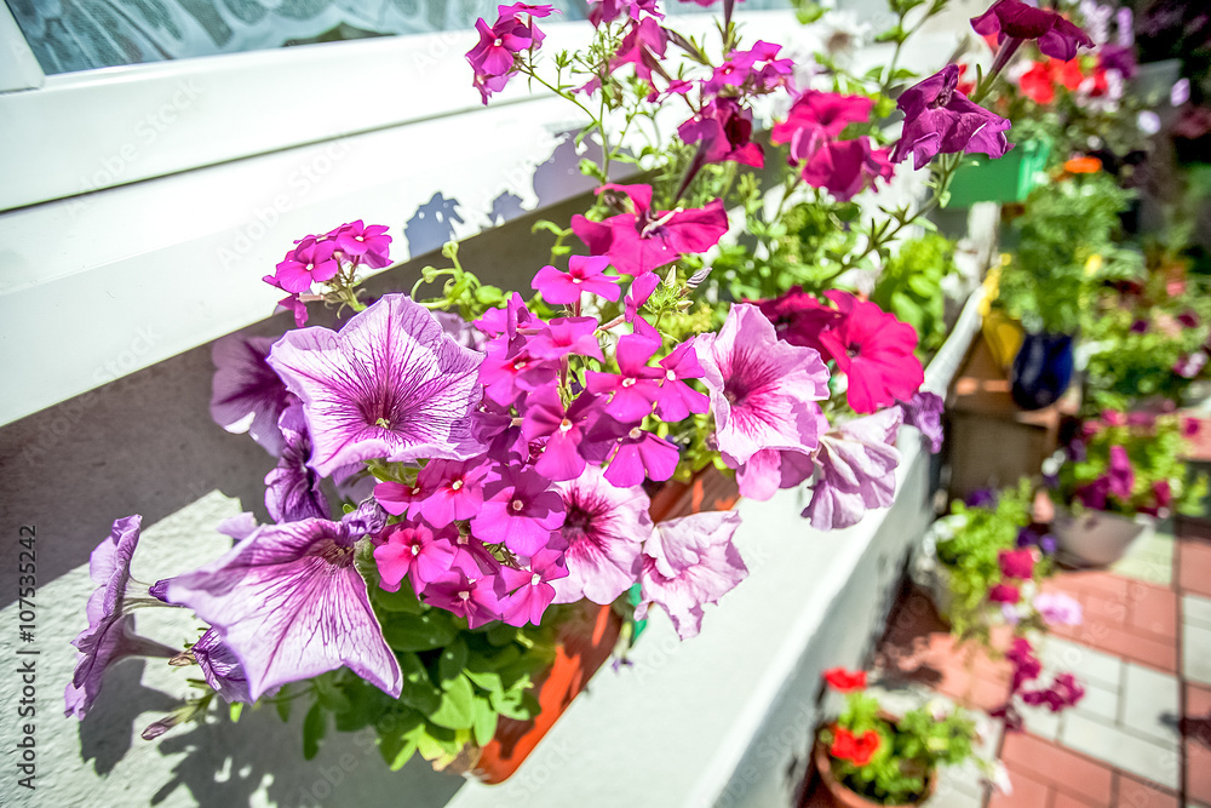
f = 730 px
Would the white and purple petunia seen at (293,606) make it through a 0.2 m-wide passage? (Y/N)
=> Y
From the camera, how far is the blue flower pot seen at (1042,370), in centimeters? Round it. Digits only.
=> 114
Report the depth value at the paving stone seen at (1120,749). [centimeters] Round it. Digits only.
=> 102
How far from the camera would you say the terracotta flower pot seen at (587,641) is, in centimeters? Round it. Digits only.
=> 43
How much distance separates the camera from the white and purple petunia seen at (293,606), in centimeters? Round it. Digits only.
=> 28
